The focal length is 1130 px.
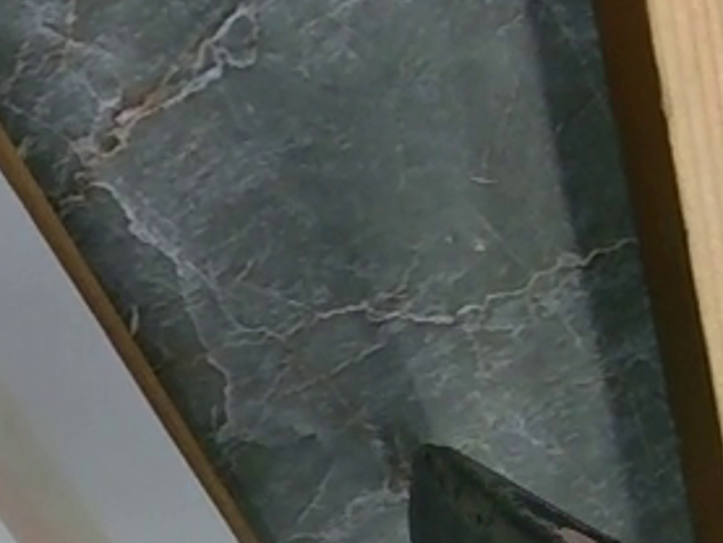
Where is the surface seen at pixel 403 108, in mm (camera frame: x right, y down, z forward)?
(4, -19, 138)

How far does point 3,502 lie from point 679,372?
87 mm

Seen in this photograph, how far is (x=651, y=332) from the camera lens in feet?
0.496

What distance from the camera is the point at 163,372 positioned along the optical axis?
0.147 m

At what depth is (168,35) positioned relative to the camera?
132mm

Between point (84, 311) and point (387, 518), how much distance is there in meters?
0.051

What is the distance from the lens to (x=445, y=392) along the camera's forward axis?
0.498ft

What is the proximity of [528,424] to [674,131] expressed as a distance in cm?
4.7

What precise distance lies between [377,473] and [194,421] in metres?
0.026

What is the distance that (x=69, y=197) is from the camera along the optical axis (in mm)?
137

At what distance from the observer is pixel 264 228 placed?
14.1 cm

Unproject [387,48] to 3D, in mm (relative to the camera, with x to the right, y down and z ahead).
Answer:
(2, -25, 135)

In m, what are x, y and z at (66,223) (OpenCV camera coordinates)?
(-0.037, -0.006, 0.138)

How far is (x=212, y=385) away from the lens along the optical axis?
0.487ft

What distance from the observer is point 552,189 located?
0.143m

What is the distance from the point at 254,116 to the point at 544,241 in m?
0.038

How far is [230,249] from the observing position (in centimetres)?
14.2
